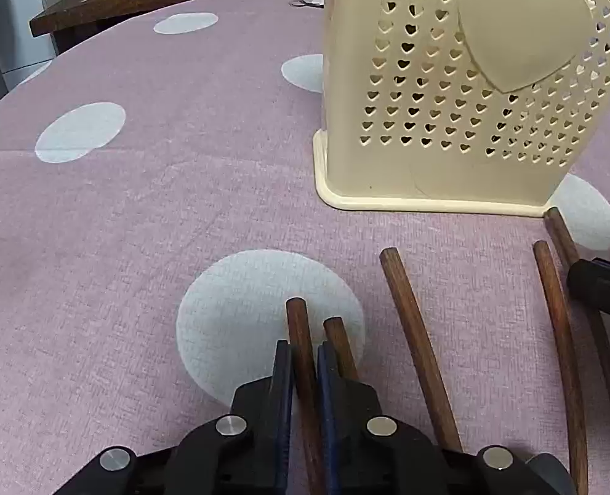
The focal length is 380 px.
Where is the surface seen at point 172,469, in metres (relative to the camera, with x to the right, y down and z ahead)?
(-0.025, 0.043, 0.061)

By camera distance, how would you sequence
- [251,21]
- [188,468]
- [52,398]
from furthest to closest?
[251,21] → [52,398] → [188,468]

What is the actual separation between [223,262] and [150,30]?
319 mm

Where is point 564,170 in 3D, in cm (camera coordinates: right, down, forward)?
(13.1, -3.9, 15.6)

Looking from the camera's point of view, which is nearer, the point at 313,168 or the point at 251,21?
the point at 313,168

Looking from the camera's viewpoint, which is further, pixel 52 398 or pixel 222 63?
pixel 222 63

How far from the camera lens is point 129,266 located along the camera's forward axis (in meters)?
0.15

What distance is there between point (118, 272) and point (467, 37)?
16.3cm

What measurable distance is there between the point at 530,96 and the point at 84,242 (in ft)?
0.67

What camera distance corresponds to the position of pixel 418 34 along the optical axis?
0.11 meters

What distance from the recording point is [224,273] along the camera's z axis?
15.0cm

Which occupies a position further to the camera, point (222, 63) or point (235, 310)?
point (222, 63)

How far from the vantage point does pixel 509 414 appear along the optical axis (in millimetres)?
116

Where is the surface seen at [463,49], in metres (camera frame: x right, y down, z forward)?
(0.055, -0.069, 0.110)

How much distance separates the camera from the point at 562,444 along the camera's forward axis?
106mm

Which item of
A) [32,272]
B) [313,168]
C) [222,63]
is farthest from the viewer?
[222,63]

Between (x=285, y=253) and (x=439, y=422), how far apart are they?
0.295 ft

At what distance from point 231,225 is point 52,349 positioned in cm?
9.6

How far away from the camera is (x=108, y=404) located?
11.4 centimetres

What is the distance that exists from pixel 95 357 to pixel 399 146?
14.7 cm

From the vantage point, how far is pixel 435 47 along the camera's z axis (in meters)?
0.11

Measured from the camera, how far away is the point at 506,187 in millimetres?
166

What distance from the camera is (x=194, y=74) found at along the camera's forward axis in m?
0.26
